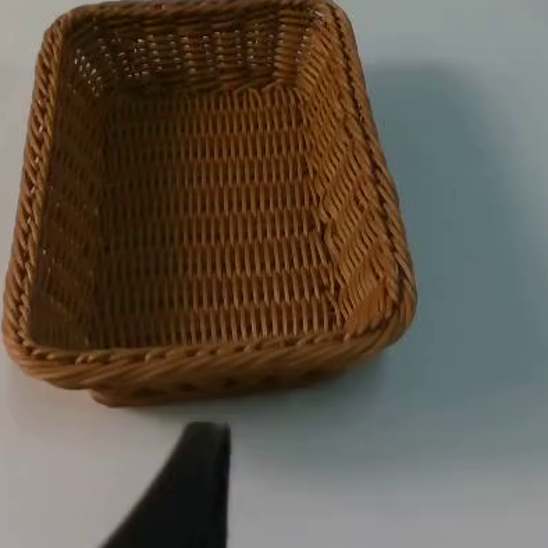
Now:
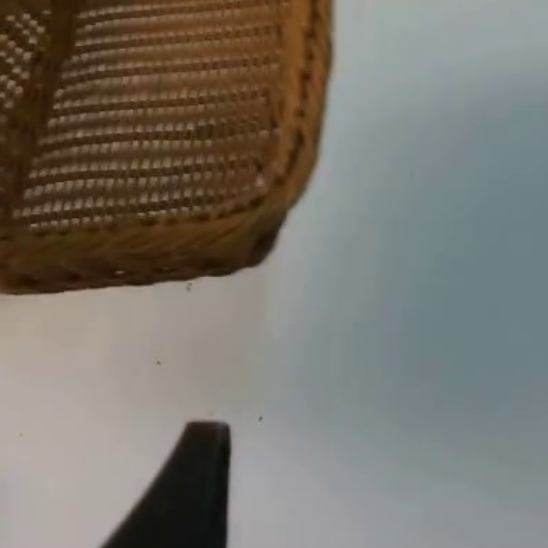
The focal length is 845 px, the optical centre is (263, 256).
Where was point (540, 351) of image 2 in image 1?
[484, 303]
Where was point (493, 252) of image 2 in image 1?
[439, 207]
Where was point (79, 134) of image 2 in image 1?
moved
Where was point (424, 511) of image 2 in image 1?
[367, 459]
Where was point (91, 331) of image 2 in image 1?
hidden
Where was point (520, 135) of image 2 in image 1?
[468, 95]
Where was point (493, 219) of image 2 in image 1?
[439, 175]
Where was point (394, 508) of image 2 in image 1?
[336, 456]
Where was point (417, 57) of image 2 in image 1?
[366, 18]
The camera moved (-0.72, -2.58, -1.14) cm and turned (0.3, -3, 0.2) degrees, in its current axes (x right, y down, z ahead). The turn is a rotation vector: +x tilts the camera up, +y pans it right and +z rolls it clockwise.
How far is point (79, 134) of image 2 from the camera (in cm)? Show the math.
Match in image 1: it moved, so can't triangulate
Depth ≈ 45.9 cm
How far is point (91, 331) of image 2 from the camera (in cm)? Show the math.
Match in image 1: hidden, so can't triangulate
Depth ≈ 52.8 cm
